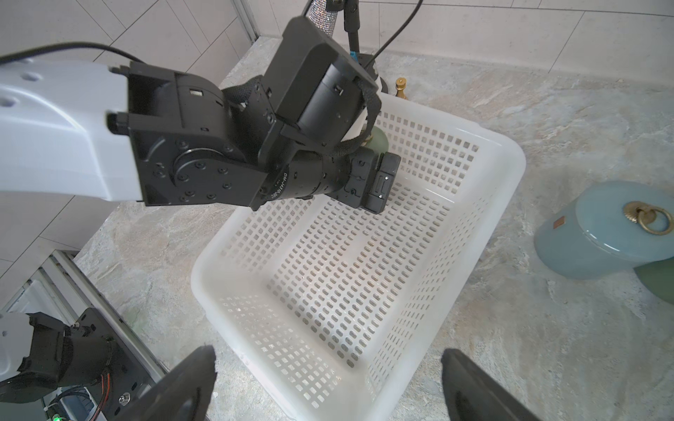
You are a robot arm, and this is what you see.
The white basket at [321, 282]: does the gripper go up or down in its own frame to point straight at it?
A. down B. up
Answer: A
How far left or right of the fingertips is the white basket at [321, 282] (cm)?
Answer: 1.2 centimeters to the left.
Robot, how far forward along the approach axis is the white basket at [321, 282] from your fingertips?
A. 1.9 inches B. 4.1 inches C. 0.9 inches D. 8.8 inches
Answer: D
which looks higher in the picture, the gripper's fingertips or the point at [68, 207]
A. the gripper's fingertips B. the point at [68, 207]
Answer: B
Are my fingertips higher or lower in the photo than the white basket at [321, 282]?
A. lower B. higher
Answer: A
